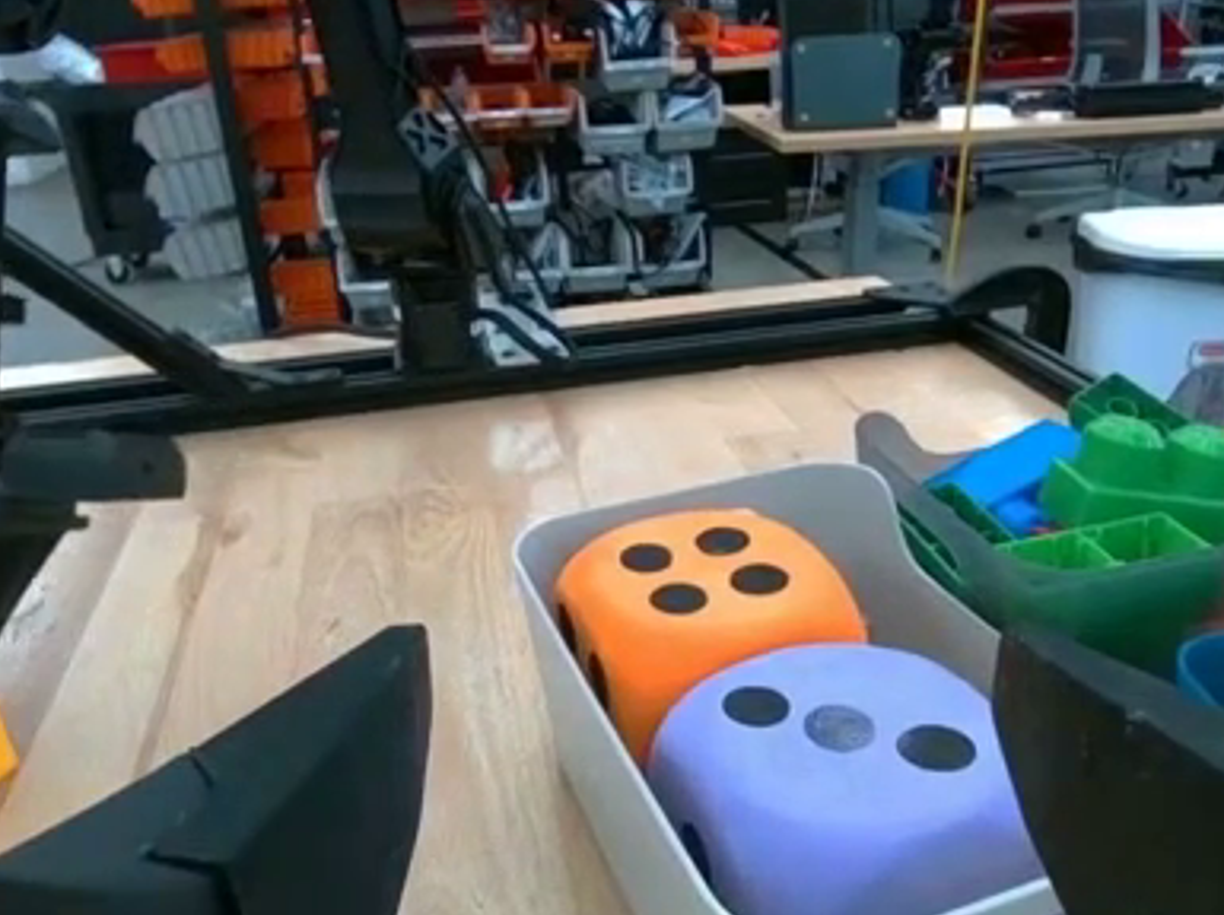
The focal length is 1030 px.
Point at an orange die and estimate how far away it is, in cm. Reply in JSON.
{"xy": [697, 589], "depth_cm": 30.5}
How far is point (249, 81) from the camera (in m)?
2.453
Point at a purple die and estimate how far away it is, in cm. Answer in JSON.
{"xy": [831, 786], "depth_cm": 22.7}
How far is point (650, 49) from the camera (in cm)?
212.4
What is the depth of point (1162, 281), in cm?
194.3
